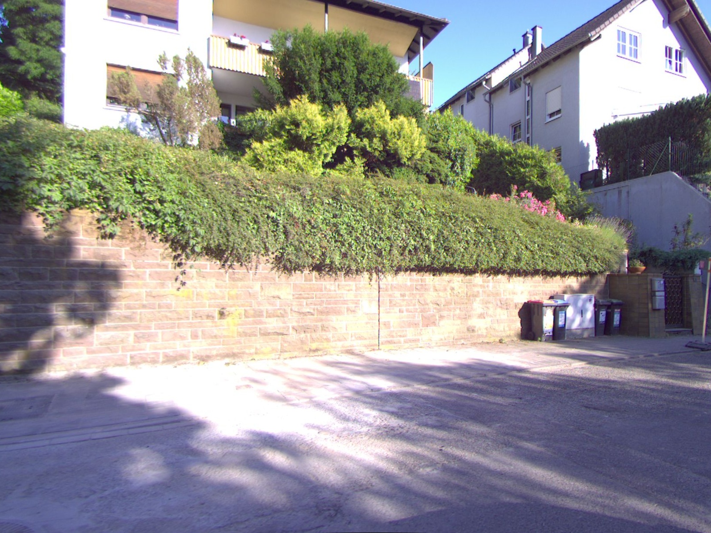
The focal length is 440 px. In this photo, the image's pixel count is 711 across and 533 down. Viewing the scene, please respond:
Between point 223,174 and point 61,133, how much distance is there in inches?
91.5

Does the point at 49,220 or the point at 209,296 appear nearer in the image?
the point at 49,220

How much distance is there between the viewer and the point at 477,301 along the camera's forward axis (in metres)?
9.87

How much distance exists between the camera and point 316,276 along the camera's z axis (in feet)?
26.7

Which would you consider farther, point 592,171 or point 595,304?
point 592,171

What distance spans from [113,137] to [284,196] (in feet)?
9.05

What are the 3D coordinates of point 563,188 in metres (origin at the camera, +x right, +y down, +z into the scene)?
(7.69, -2.79, 15.83)

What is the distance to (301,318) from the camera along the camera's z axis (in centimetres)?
790

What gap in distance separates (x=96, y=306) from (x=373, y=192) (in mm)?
5029

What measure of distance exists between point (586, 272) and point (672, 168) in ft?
23.5

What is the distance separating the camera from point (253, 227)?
753 cm

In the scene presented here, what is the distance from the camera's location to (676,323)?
11.8 m

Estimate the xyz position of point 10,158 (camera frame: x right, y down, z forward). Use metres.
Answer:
(-4.52, -1.36, 6.01)

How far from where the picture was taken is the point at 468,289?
9.77 m

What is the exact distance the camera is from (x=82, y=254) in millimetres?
6477

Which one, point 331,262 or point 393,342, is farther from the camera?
point 393,342

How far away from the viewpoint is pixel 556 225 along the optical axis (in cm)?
1083

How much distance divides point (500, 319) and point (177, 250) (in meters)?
7.07

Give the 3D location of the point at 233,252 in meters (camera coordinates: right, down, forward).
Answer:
(-2.03, -0.21, 7.41)

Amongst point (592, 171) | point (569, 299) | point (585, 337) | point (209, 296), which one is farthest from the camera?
point (592, 171)

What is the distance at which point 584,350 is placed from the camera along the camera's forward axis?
839 centimetres

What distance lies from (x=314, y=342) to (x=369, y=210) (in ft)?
8.59

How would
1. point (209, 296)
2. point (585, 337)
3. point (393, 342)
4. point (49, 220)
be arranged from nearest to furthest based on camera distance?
point (49, 220), point (209, 296), point (393, 342), point (585, 337)
